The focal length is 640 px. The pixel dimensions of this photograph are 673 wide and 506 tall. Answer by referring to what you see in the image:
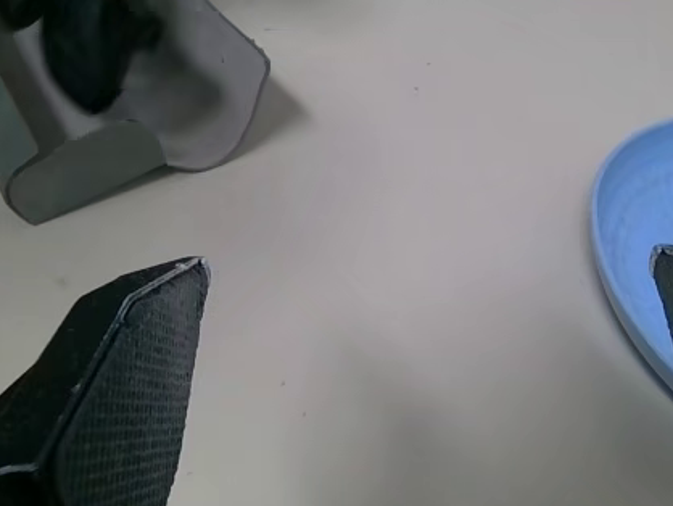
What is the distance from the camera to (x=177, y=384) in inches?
3.49

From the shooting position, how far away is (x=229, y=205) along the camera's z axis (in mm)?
251

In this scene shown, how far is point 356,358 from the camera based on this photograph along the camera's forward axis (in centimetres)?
20.5

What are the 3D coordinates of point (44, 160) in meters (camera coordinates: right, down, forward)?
(-0.104, -0.033, 0.230)

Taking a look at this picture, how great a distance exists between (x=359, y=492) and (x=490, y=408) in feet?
0.161

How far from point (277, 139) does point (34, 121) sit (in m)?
0.096

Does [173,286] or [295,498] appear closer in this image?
[173,286]

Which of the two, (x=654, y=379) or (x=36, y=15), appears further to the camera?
(x=36, y=15)

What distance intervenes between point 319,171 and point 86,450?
212mm

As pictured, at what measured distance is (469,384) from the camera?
0.659 feet

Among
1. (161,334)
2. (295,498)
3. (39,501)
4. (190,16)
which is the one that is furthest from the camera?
(190,16)

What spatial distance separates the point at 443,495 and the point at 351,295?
0.246ft

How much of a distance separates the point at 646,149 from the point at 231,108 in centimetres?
18.4

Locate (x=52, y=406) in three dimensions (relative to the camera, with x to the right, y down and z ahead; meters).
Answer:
(-0.028, 0.015, 0.063)

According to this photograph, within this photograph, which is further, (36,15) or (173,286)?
(36,15)

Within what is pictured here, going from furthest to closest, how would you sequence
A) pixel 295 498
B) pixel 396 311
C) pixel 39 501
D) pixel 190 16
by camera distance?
pixel 190 16, pixel 396 311, pixel 295 498, pixel 39 501

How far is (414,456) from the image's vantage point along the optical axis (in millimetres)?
183

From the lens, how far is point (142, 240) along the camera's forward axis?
0.236m

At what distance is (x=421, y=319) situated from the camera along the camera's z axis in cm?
21.7

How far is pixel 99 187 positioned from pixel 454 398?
0.157 metres

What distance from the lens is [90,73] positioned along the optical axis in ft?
0.834

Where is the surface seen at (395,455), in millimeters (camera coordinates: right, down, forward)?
(17, 59, 183)

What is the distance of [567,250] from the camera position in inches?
9.57
